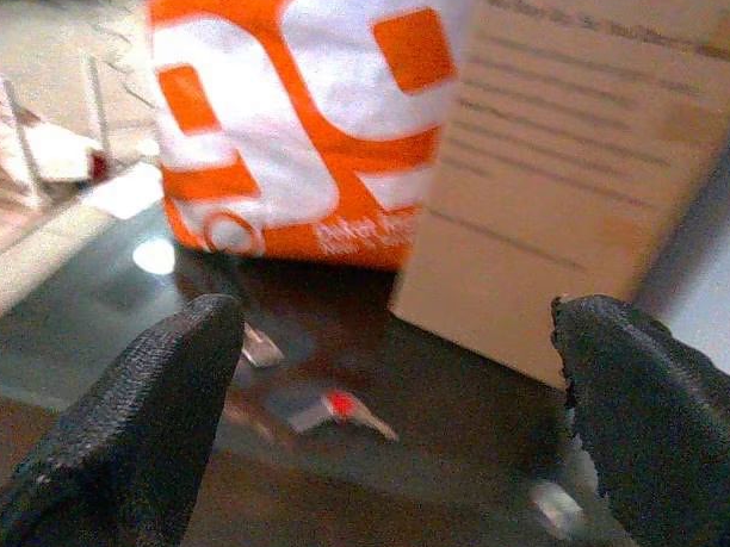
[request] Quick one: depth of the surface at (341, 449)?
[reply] 0.380m
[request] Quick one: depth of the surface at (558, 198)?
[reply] 0.356m
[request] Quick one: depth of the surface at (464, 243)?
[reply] 0.412m
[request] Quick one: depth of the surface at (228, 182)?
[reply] 0.466m
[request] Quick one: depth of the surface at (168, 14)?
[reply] 0.409m
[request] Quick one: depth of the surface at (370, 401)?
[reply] 0.417m
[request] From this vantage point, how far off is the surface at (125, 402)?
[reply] 0.063m
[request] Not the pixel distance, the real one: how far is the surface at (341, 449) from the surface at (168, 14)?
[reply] 0.391m
